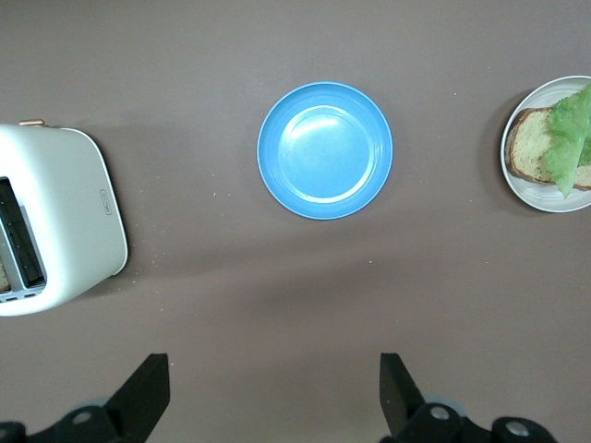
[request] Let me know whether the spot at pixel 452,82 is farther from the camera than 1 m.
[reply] no
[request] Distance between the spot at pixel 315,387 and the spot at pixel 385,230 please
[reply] about 0.301 m
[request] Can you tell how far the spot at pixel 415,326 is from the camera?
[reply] about 0.605 m
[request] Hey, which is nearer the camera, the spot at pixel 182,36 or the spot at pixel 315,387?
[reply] the spot at pixel 182,36
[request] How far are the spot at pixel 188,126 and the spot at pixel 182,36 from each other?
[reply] about 0.128 m
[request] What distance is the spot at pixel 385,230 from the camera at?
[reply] about 0.574 m
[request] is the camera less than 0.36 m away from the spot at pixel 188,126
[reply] no
